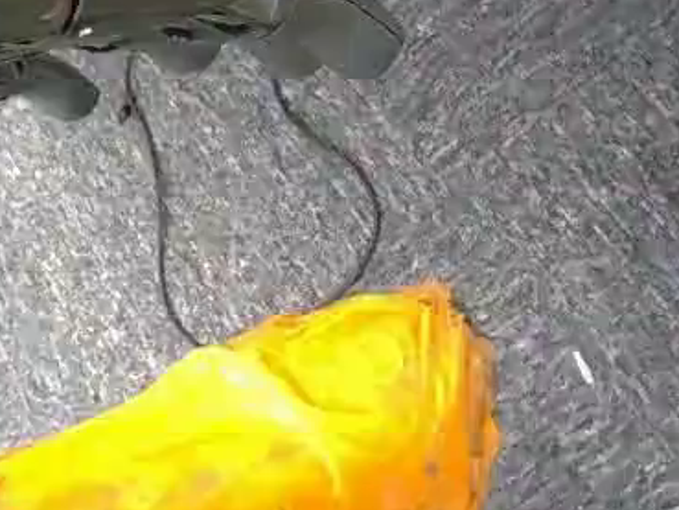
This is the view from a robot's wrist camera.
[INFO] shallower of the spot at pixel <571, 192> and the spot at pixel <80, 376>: The spot at pixel <571, 192>
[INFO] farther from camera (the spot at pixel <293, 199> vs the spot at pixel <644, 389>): The spot at pixel <293, 199>
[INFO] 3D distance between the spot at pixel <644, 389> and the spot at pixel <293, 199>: 33.1 cm
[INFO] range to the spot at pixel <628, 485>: 60.5 cm
